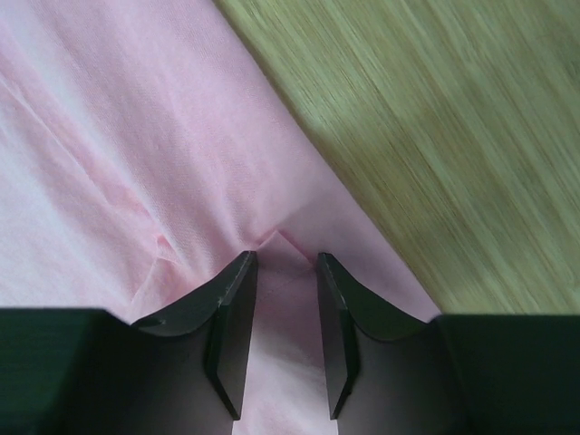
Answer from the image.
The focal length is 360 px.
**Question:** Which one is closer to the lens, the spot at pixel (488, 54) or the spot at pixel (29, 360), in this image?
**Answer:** the spot at pixel (29, 360)

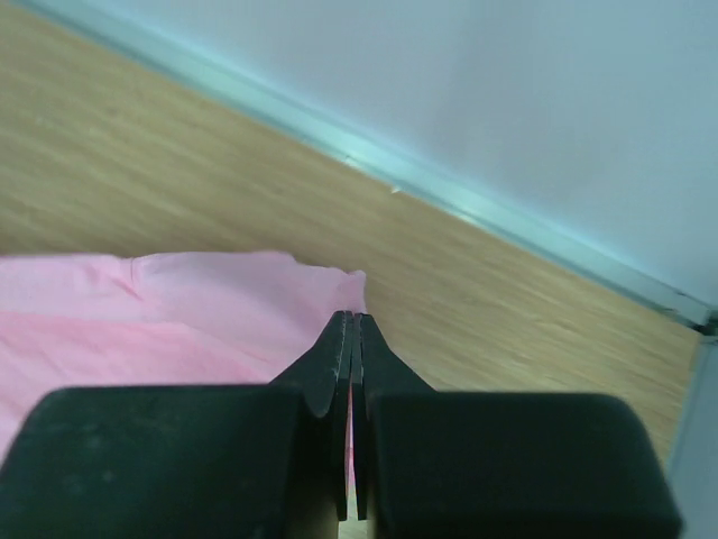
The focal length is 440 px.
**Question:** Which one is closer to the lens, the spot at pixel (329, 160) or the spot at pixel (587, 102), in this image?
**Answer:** the spot at pixel (587, 102)

